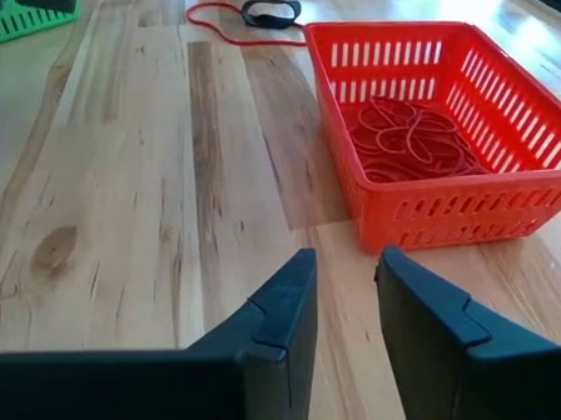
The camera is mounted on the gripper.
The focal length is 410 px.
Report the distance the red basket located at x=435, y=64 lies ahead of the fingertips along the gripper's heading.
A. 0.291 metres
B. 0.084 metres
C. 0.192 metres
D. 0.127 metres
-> C
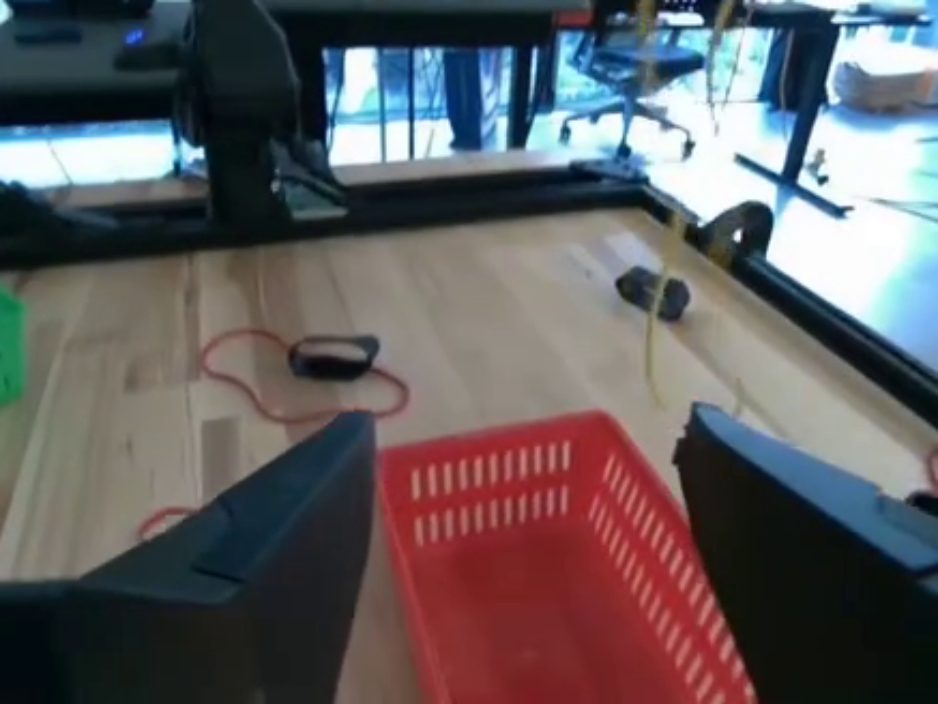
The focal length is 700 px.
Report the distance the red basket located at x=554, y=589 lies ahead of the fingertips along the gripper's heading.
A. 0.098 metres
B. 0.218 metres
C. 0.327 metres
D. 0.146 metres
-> D
